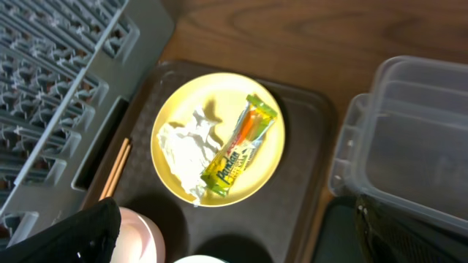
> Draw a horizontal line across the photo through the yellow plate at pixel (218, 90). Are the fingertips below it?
yes
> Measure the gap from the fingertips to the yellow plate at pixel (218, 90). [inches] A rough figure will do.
11 in
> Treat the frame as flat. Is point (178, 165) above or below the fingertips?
above
